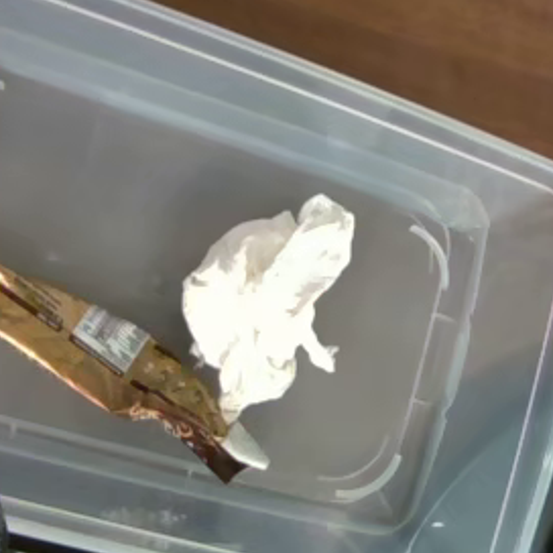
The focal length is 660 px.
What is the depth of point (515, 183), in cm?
28.7
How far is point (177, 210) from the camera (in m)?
0.34
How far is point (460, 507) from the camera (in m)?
0.30
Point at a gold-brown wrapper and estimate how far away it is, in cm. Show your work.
Pixel: (94, 348)
Opposite edges: (75, 389), (117, 319)
Apparent span = √((117 - 75)² + (389 - 319)²) = 82 px
Real span ≈ 3.6 cm
Distance from the camera = focal length · real span / apparent span = 660 · 3.6 / 82 = 29.0 cm
